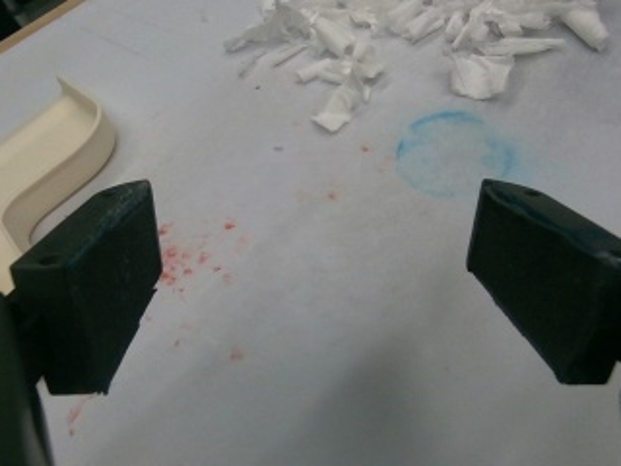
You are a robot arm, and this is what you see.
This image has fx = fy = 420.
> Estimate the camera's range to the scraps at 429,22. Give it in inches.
In camera coordinates, the scraps at 429,22 has a depth of 9.1 inches.
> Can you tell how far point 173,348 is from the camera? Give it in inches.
The distance between the lens and point 173,348 is 6.0 inches.
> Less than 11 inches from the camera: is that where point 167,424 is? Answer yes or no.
yes
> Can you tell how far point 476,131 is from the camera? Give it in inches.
The camera sees point 476,131 at a depth of 7.2 inches.
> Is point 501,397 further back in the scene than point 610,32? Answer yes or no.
no
